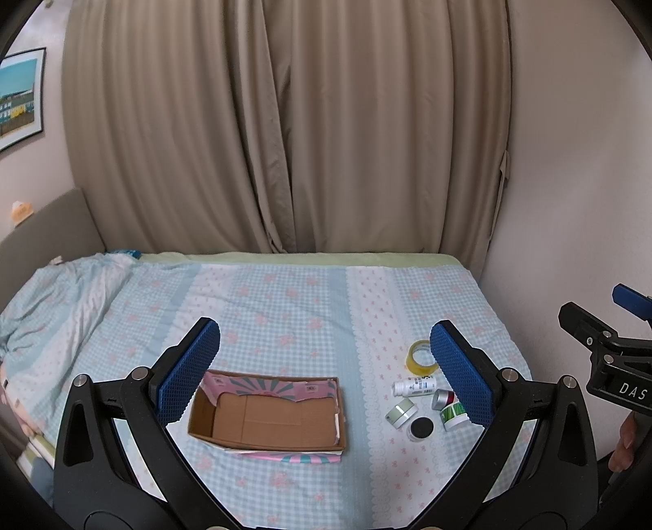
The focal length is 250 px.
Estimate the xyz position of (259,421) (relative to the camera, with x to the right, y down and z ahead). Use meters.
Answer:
(-0.150, 0.381, 0.457)

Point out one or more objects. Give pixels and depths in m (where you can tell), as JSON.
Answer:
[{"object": "grey headboard", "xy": [44, 228]}, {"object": "open cardboard box", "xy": [268, 420], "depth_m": 0.462}, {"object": "bed", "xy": [285, 309], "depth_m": 0.765}, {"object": "rumpled blanket", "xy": [53, 301]}]

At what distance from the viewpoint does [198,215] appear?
0.944 meters

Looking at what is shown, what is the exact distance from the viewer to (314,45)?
0.632 metres

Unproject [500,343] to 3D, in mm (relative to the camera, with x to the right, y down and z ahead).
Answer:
(540, 281, 598)

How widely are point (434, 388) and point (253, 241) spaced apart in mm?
879

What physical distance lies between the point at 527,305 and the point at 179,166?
1416mm

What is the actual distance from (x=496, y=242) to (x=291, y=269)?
33.90 inches

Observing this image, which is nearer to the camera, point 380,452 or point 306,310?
point 380,452

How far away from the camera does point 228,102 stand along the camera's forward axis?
0.705 m

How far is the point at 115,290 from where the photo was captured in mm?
766

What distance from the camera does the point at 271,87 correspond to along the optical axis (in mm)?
708

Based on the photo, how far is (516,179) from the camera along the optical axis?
722 mm

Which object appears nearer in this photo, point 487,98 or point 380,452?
point 380,452

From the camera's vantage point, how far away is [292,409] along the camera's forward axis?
1.596ft

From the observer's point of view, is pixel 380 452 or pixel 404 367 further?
pixel 404 367

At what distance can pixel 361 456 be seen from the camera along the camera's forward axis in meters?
0.387

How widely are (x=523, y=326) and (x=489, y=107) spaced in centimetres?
83.6
